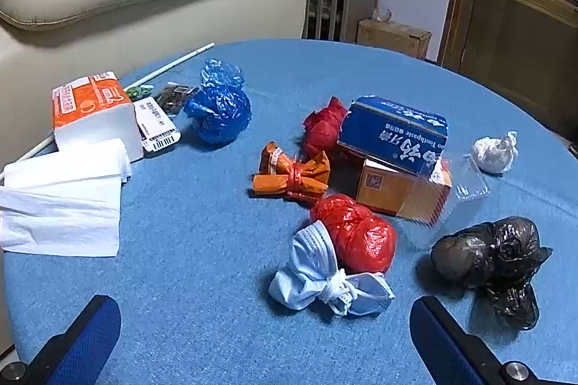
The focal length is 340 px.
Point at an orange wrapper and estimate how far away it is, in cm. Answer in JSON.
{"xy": [292, 175], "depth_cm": 30.6}
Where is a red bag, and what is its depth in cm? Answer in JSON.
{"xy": [355, 231], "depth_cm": 23.1}
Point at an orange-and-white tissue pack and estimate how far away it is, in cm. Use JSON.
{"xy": [94, 114], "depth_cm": 29.9}
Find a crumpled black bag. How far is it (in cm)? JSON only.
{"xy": [489, 259], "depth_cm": 21.1}
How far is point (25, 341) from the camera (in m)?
0.194
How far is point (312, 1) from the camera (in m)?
1.902
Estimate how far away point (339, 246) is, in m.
0.233
